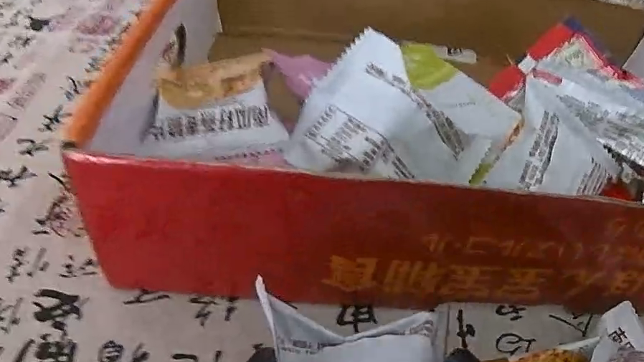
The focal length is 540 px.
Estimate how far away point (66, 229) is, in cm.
21.0
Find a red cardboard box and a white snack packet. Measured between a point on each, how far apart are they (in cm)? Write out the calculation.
Red cardboard box: at (198, 227), depth ≈ 16.5 cm
White snack packet: at (366, 120), depth ≈ 18.4 cm
Gap across the image ≈ 6.5 cm
Depth gap = 18.4 − 16.5 = 1.9 cm
Total distance = √(gap across the image² + depth gap²) = √(6.5² + 1.9²) = 6.8 cm
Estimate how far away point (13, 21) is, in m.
0.34
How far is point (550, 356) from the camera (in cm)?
18.3
